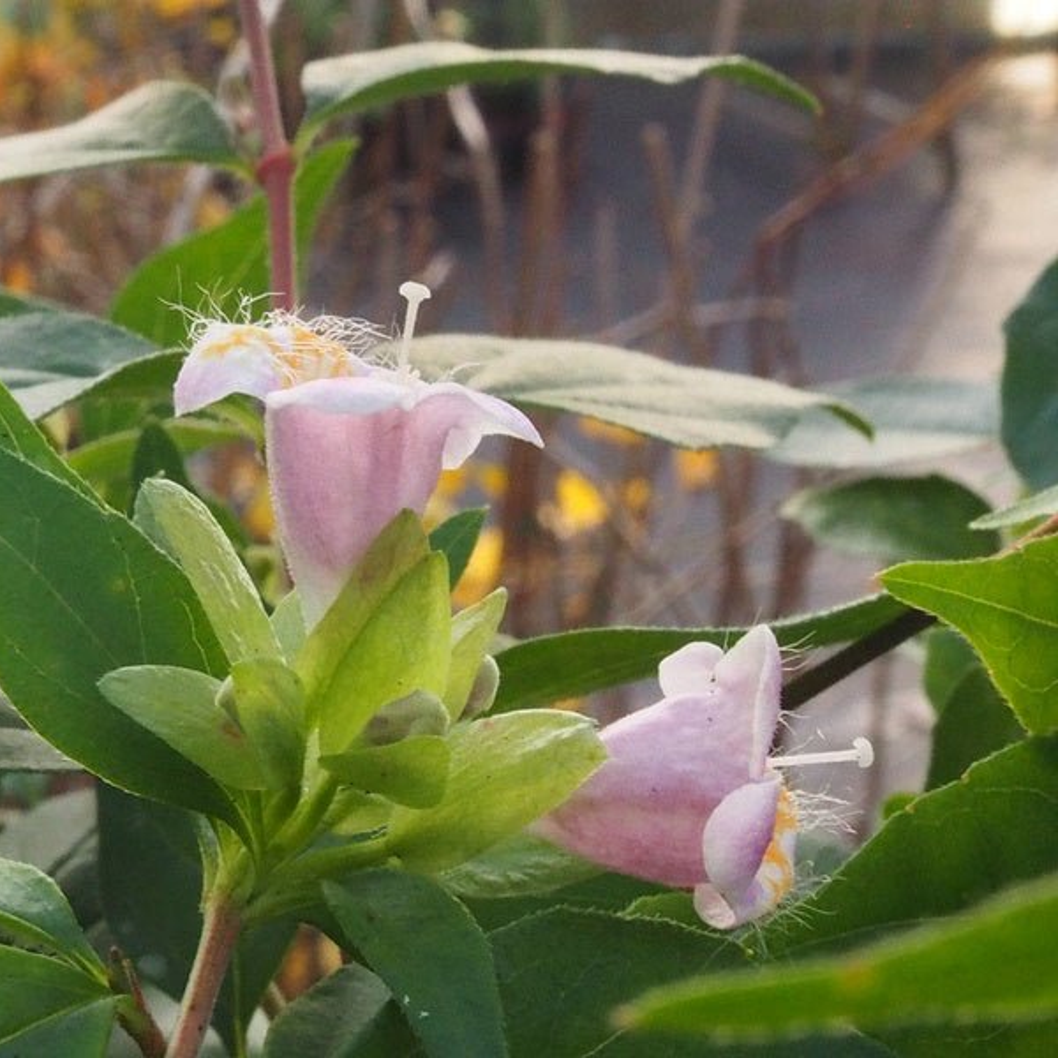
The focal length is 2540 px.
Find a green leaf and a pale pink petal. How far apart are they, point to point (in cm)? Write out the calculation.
Green leaf: pixel (503, 66), depth ≈ 27.0 cm
Pale pink petal: pixel (753, 690), depth ≈ 18.6 cm
Gap across the image ≈ 6.2 cm
Depth gap = 27.0 - 18.6 = 8.4 cm
Distance = √(gap across the image² + depth gap²) = √(6.2² + 8.4²) = 10.4 cm
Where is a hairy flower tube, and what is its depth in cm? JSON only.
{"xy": [341, 432], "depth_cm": 19.4}
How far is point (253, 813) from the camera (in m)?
0.192
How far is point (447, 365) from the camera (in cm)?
24.5
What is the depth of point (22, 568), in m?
0.184
